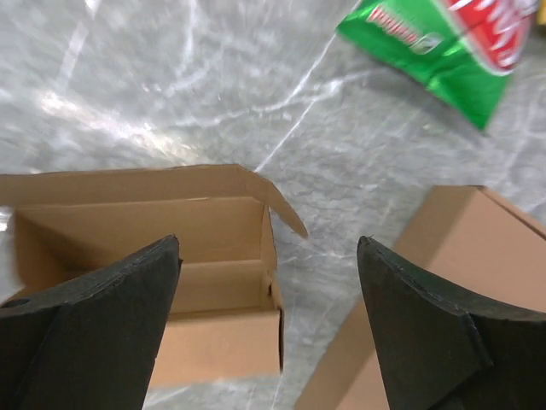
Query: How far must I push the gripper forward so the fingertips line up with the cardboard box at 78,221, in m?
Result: 0.060 m more.
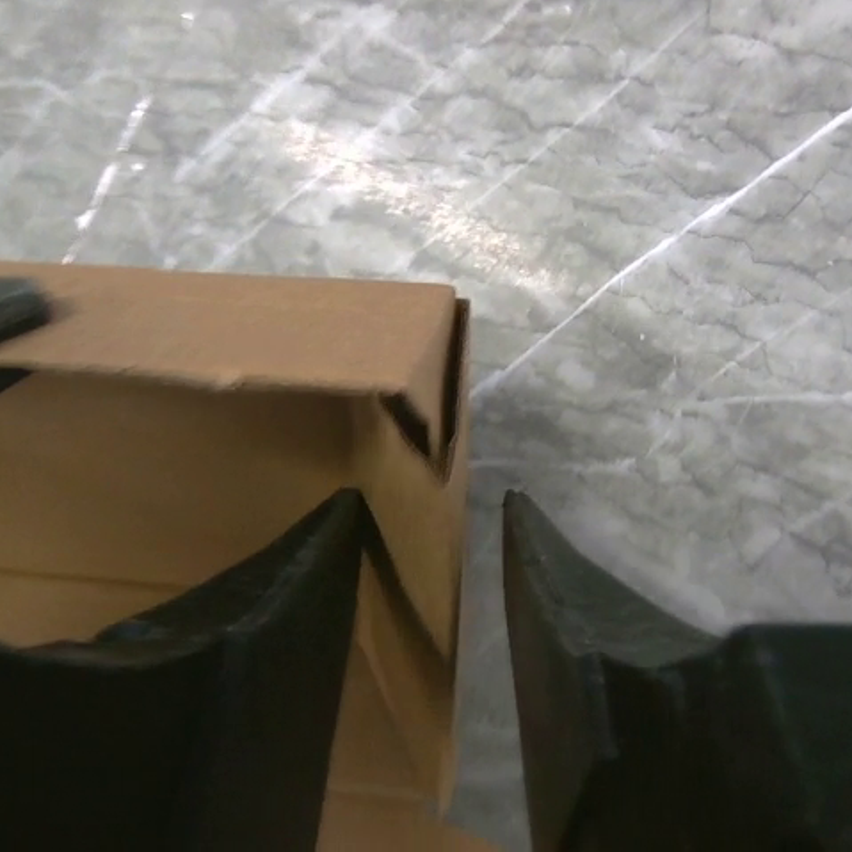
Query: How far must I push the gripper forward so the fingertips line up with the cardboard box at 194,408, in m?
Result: 0.023 m more.
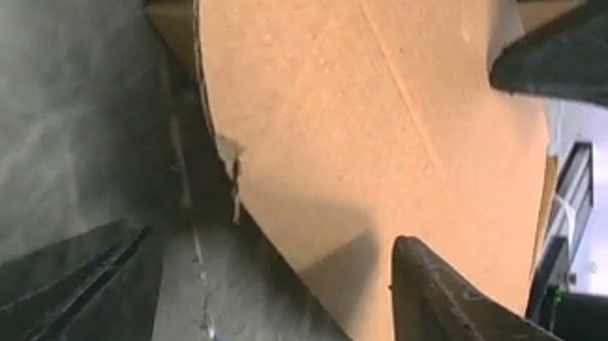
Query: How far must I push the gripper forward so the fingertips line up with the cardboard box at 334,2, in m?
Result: 0.033 m more.
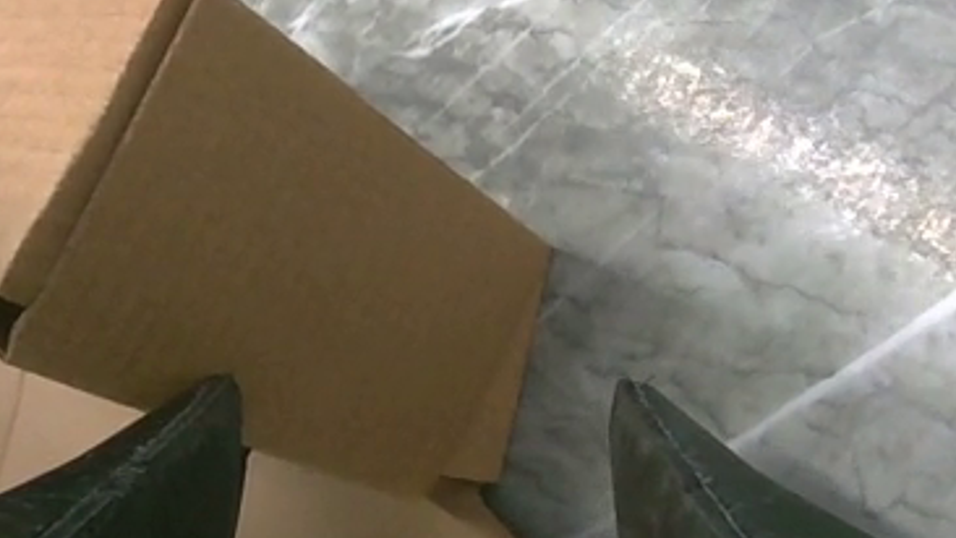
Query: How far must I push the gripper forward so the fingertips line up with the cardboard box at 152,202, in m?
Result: 0.009 m more.
